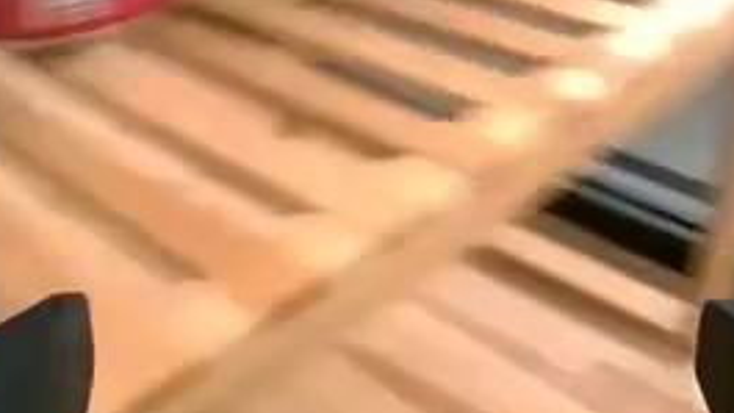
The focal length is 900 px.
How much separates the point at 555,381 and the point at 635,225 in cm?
10.4

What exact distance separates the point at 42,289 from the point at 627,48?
0.150 m

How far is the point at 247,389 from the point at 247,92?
0.088 metres

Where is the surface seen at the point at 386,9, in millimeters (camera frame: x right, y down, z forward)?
(5, -55, 250)

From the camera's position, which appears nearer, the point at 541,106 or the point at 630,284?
the point at 541,106

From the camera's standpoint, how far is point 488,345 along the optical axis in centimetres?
38.2

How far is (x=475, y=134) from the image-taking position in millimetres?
192

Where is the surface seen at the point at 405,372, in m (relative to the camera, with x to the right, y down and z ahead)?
(0.015, 0.068, 0.370)

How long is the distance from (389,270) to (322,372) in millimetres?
212

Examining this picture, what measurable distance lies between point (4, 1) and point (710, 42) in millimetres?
183

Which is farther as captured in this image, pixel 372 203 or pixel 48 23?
pixel 48 23

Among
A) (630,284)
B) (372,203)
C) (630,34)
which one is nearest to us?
(372,203)

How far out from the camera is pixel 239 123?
7.87 inches

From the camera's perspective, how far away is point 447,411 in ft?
1.155

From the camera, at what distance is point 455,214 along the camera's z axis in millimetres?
178

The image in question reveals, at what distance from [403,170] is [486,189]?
17mm

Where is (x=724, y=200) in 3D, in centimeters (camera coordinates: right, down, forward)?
(13.0, -0.2, 33.2)

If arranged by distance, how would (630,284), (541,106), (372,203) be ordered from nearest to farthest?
(372,203)
(541,106)
(630,284)

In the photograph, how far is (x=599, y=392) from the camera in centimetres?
35.8

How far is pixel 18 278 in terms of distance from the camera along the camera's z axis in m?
0.157

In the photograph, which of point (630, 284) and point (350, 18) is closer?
point (350, 18)

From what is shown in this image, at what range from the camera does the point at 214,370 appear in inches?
5.55

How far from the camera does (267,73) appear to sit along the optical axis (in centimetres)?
22.0
